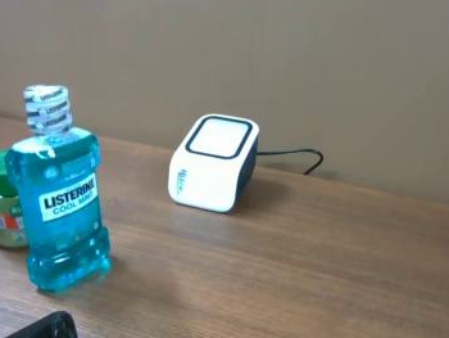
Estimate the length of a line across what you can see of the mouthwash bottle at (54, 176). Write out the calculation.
Actual size ≈ 17.2 cm
Endpoints: (42, 85), (70, 284)
Size in pixels = √((70 - 42)² + (284 - 85)²) = 201 px
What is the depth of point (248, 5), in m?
0.598
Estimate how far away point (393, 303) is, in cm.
39.6
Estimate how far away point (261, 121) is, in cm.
66.0
